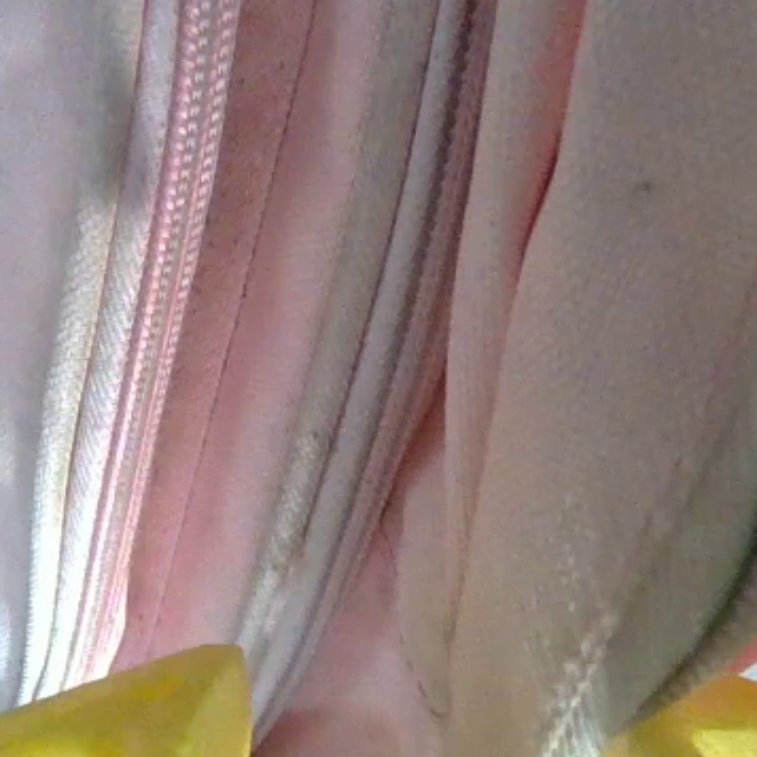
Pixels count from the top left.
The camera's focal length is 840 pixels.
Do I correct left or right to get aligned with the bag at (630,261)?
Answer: right
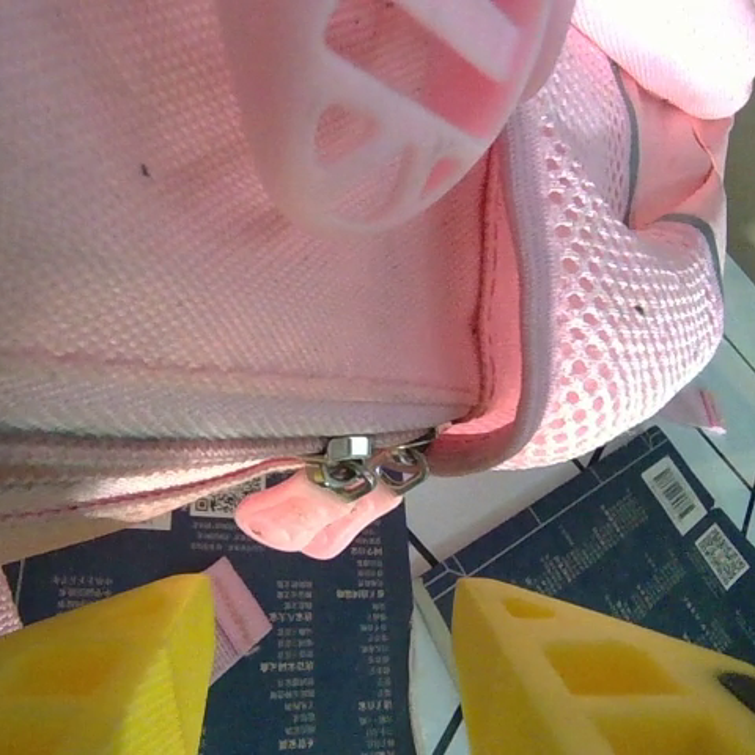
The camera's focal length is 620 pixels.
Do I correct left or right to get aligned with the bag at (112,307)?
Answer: left
